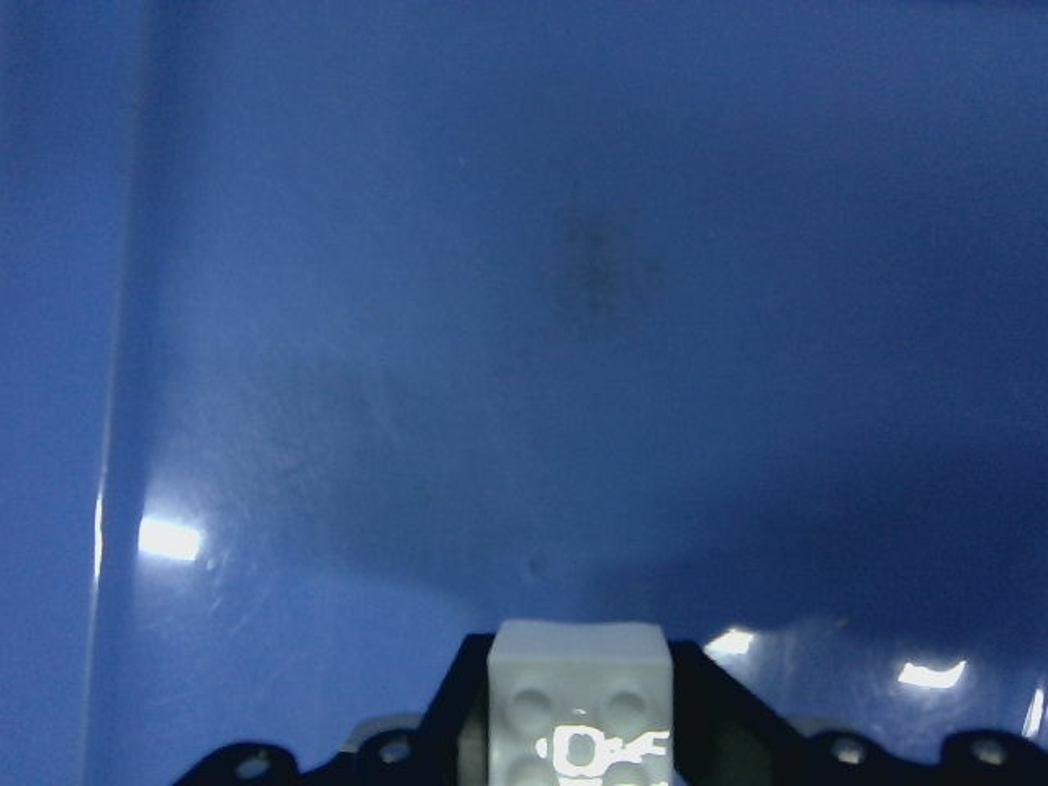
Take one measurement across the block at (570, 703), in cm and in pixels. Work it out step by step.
Actual size ≈ 3.1 cm
Endpoints: (490, 703), (672, 703)
Apparent size = 672 − 490 = 182 px
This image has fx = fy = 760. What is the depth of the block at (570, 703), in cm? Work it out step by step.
Depth = focal length × actual size ÷ apparent size = 760 × 3.1 ÷ 182 = 12.9 cm
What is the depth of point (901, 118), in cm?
14.7
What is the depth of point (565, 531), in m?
0.165
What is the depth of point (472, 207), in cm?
16.2
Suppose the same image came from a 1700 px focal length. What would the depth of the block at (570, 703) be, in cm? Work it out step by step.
Depth = focal length × actual size ÷ apparent size = 1700 × 3.1 ÷ 182 = 29.0 cm
